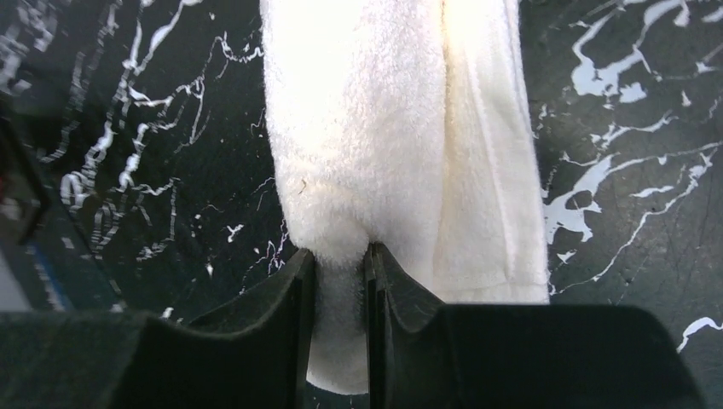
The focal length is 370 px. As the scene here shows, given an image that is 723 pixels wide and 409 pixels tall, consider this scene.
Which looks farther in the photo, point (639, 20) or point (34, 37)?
point (34, 37)

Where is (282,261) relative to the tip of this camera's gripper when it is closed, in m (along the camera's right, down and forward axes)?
(-0.037, 0.013, 0.060)

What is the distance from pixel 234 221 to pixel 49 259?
0.232 metres

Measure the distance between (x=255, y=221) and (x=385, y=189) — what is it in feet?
0.360

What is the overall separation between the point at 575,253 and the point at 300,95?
0.120 m

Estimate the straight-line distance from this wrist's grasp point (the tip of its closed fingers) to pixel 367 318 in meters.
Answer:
0.028

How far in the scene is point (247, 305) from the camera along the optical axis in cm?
8.3

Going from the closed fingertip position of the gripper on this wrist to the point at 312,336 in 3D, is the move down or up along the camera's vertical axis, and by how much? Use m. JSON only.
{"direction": "down", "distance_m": 0.031}

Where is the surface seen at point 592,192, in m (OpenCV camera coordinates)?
(0.088, -0.006, 0.140)

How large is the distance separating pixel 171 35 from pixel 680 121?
0.260m

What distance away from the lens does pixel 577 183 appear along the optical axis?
0.141 metres

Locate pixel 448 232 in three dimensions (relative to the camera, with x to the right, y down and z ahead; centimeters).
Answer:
(3.4, 0.9, 14.7)

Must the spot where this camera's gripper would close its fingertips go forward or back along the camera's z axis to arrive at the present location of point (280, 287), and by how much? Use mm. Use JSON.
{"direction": "back", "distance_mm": 54}

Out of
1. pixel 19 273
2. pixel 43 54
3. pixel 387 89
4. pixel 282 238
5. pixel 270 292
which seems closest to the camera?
pixel 270 292

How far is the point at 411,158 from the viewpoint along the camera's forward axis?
0.133m

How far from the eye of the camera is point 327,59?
0.396 ft

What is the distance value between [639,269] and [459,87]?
0.312 ft

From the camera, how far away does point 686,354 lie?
133 millimetres

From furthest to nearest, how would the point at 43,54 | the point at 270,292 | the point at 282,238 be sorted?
the point at 43,54, the point at 282,238, the point at 270,292

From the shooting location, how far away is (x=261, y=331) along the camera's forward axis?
60 millimetres

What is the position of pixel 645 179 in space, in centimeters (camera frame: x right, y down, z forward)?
(10.2, -1.0, 13.2)

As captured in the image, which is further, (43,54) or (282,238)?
(43,54)

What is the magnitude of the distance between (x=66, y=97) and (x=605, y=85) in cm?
35.4

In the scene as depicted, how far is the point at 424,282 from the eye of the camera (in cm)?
15.1

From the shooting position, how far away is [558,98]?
0.462 feet

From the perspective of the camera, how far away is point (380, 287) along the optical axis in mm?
97
